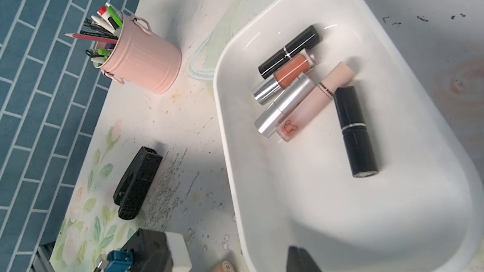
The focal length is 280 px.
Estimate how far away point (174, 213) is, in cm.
39.5
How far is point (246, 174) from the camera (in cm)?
27.4
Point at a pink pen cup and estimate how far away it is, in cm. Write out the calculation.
Pixel: (144, 61)
Edge pixels: (116, 43), (176, 75)
Apparent size = √((176 − 116)² + (75 − 43)²) = 68 px
Actual size ≈ 11.4 cm
Depth = focal length × actual size ÷ apparent size = 280 × 11.4 ÷ 68 = 46.9 cm
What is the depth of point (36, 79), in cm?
65.8
